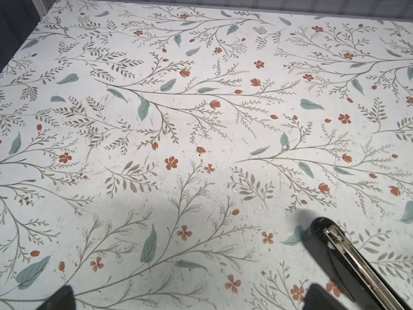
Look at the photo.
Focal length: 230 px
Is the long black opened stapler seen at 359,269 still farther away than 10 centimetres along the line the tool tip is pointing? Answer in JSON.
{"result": false}
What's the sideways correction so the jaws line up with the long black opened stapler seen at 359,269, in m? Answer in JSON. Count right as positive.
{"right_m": 0.144}
